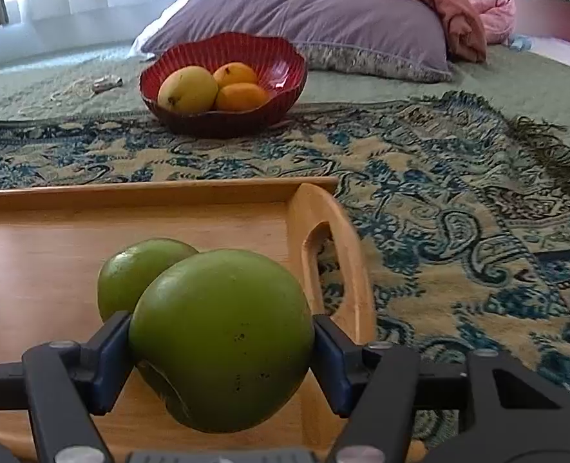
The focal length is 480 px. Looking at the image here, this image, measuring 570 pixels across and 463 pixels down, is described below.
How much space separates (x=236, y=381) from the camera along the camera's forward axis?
0.354 ft

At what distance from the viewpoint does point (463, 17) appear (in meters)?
0.902

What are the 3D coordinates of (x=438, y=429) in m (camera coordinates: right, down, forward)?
(0.068, 0.085, 0.188)

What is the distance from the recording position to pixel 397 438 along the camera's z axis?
0.213 ft

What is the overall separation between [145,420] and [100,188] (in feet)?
0.736

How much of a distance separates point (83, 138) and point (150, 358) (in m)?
0.499

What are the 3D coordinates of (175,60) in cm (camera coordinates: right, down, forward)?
(-15.3, -24.5, 64.3)

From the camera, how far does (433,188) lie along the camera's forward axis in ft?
1.249

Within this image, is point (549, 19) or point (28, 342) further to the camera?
point (549, 19)

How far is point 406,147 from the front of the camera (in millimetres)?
498

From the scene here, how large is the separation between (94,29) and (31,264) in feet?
5.266

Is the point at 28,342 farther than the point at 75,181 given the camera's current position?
No

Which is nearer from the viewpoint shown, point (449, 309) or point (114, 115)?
point (449, 309)

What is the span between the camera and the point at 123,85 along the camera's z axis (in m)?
0.854

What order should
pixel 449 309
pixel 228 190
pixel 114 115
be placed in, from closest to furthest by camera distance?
pixel 449 309 → pixel 228 190 → pixel 114 115

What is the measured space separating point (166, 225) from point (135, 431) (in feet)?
0.597

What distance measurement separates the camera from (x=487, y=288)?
10.67 inches

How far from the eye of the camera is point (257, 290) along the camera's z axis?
0.371ft

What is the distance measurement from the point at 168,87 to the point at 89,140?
4.57 inches

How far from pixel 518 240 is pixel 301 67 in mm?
377

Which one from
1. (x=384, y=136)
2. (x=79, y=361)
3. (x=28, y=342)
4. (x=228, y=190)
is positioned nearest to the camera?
(x=79, y=361)

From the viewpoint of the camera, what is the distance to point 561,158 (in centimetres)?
45.0

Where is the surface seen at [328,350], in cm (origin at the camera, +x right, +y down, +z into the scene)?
(1.0, 2.7, 10.9)
